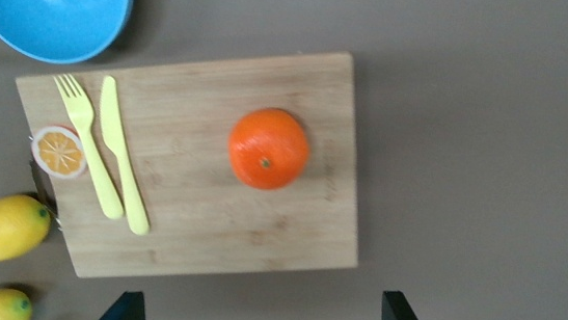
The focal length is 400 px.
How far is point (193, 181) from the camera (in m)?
0.424
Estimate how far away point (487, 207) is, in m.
0.439
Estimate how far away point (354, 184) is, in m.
0.421
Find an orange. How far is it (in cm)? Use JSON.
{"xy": [269, 148], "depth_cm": 35.4}
